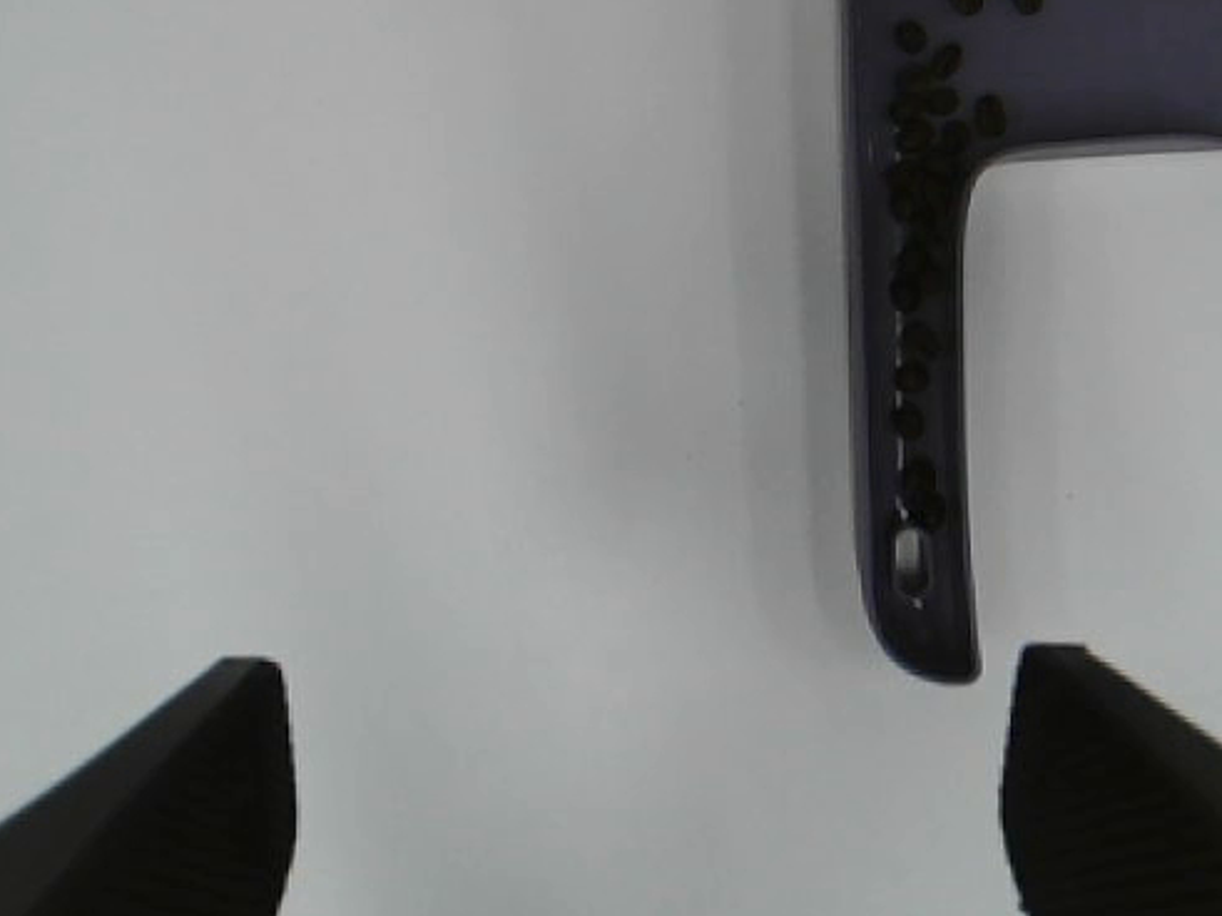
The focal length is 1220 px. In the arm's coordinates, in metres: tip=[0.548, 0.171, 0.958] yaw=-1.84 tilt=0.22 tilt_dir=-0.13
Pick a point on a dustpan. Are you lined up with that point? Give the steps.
Dustpan: at (1096, 23)
Where the gripper would land: (653, 410)
Offset right in the picture ≈ 0.120 m
Offset up in the picture ≈ 0.110 m
Picture right, in the arm's axes = (cos(yaw), sin(yaw)) = (cos(-1.84), sin(-1.84)) = (-0.266, -0.964)
Picture up, in the arm's axes = (-sin(yaw), cos(yaw)) = (0.964, -0.266)
Move = offset right * picture right + offset up * picture up = 0.120 * (-0.266, -0.964) + 0.110 * (0.964, -0.266) = (0.074, -0.145) m
Target = tip + move = (0.548, 0.171) + (0.074, -0.145) = (0.622, 0.026) m
Length of the move = sqrt(0.074^2 + (-0.145)^2) = 0.163 m
Lined up (within 0.02 m)? 0.163 >= 0.02, so no
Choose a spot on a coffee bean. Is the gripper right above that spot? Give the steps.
Coffee bean: at (949, 140)
Where the gripper would land: (653, 410)
Offset right in the picture ≈ 0.079 m
Offset up in the picture ≈ 0.077 m
Picture right, in the arm's axes = (cos(yaw), sin(yaw)) = (cos(-1.84), sin(-1.84)) = (-0.266, -0.964)
Picture up, in the arm's axes = (-sin(yaw), cos(yaw)) = (0.964, -0.266)
Move = offset right * picture right + offset up * picture up = 0.079 * (-0.266, -0.964) + 0.077 * (0.964, -0.266) = (0.053, -0.097) m
Target = tip + move = (0.548, 0.171) + (0.053, -0.097) = (0.601, 0.074) m
Length of the move = sqrt(0.053^2 + (-0.097)^2) = 0.111 m
Lined up (within 0.02 m)? 0.111 >= 0.02, so no
